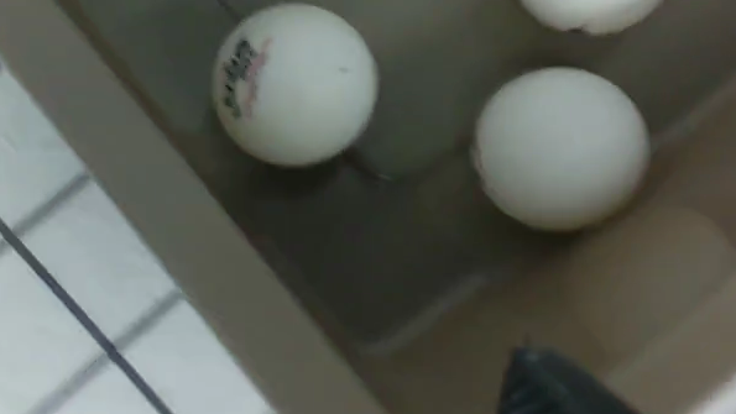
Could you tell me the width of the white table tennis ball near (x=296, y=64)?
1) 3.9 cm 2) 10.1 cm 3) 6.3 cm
1
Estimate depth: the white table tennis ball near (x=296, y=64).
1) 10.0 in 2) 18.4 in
1
